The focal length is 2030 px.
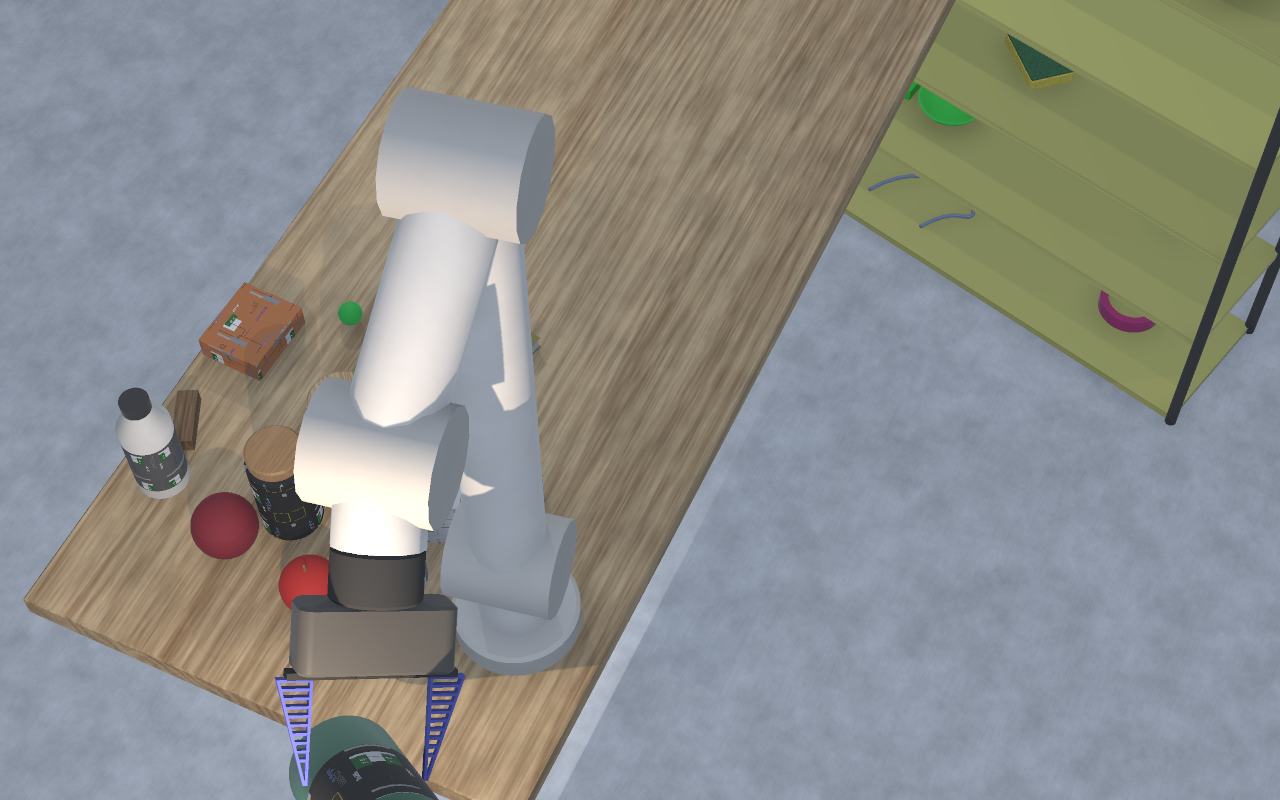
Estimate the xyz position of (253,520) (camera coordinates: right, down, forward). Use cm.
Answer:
(-38.0, 11.9, 200.1)

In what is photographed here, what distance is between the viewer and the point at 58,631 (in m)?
2.911

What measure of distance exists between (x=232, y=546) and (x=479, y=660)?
270 mm

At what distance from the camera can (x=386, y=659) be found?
1504 millimetres

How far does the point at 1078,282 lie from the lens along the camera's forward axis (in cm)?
321.2

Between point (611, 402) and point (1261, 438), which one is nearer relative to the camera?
point (611, 402)

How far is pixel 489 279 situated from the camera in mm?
1499

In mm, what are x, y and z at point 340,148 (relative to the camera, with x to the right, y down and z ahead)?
(-502, -421, 3405)

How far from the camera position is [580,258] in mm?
2232

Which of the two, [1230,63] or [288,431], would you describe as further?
[1230,63]

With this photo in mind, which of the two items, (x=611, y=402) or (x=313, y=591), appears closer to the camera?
(x=313, y=591)

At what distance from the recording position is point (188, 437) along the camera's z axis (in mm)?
2089

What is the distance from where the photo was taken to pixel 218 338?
2144mm

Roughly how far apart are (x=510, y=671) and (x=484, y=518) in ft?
0.773

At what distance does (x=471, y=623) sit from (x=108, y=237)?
1.605 meters

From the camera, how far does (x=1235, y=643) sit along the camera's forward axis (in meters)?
2.873

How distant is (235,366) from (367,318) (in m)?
0.150
